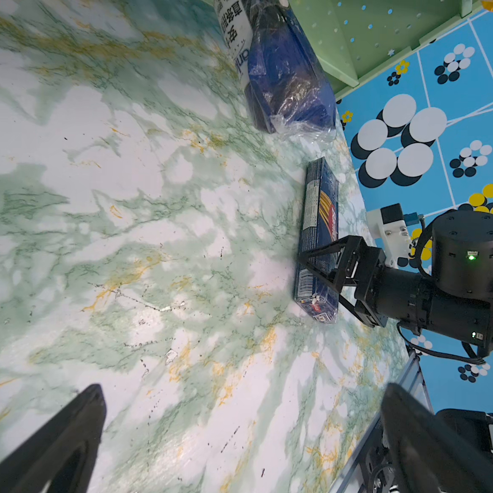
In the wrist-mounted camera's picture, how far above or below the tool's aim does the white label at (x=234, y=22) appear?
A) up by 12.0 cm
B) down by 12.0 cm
A)
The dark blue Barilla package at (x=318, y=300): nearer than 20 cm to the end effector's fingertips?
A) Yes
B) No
B)
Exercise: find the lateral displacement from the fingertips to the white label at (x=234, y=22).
Left by 0.2 cm
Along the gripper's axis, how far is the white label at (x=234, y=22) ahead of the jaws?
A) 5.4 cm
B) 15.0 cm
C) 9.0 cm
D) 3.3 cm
B)
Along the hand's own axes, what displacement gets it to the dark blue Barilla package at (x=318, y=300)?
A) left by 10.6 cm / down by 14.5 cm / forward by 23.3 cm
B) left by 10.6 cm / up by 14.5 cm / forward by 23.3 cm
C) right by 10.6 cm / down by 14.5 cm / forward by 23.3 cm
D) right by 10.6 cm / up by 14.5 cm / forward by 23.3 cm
C)
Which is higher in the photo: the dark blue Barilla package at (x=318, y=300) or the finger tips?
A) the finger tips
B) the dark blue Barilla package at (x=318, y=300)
B)
